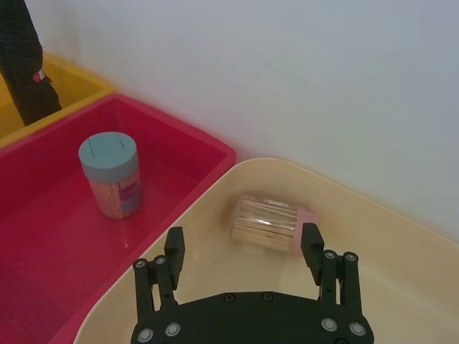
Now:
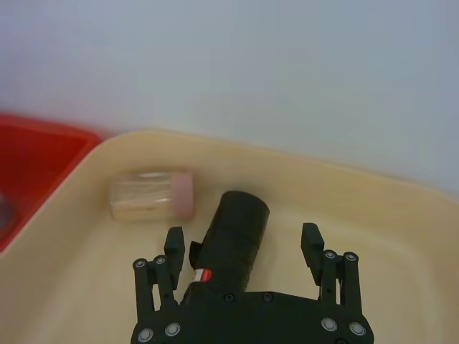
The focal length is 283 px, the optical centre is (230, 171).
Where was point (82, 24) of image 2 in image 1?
[267, 51]
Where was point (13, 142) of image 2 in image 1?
[156, 135]
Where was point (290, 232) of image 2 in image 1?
[400, 306]
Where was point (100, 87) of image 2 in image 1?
[253, 108]
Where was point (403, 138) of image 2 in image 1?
out of view
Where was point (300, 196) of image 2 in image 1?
[425, 273]
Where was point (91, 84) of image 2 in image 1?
[246, 104]
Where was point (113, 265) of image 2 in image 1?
[218, 278]
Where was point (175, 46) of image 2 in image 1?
[352, 91]
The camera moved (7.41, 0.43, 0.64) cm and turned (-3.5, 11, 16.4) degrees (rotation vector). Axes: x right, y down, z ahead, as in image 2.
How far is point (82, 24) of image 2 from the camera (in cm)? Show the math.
Match in image 1: (267, 51)
Lens distortion: small
Without the rotation = (267, 51) rotated by (3.5, -11, -16.4) degrees = (174, 32)
Parallax in x = 174 - 82 = 92 px
Pixels from centre = 174 - 230 = -56 px
Depth = (focal length * move right - pixels from centre * move ahead) / parallax = (283 * 7.41 - (-56) * 0.64) / 92 = (2097.03 - (-35.84)) / 92 = 2132.87 / 92 = 23.2 cm
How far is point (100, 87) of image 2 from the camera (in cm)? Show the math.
Match in image 1: (253, 108)
Lens distortion: small
Without the rotation = (253, 108) rotated by (3.5, -11, -16.4) degrees = (177, 93)
Parallax in x = 177 - 100 = 77 px
Pixels from centre = 177 - 230 = -53 px
Depth = (focal length * move right - pixels from centre * move ahead) / parallax = (283 * 7.41 - (-53) * 0.64) / 77 = (2097.03 - (-33.92)) / 77 = 2130.95 / 77 = 27.7 cm
